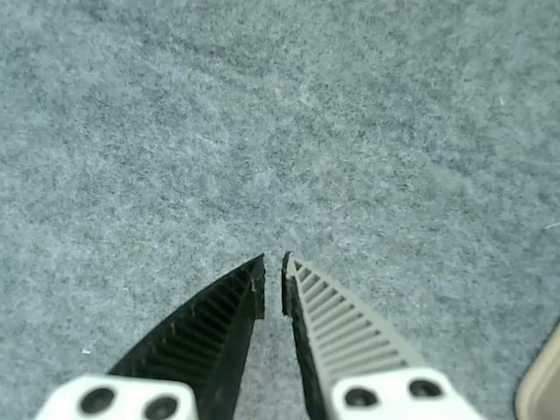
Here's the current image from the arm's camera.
Prompt: Of the spot at (259, 314) and the spot at (182, 378), which is a longer way from the camera?
A. the spot at (182, 378) B. the spot at (259, 314)
Response: B

Prompt: I'd like to know which is nearer the camera: the spot at (185, 388) or the spot at (436, 13).
A. the spot at (436, 13) B. the spot at (185, 388)
Response: B

Prompt: Estimate the distance between the camera and the spot at (510, 209).
A. 13.8 cm B. 58.4 cm C. 6.7 cm D. 28.4 cm
Response: A

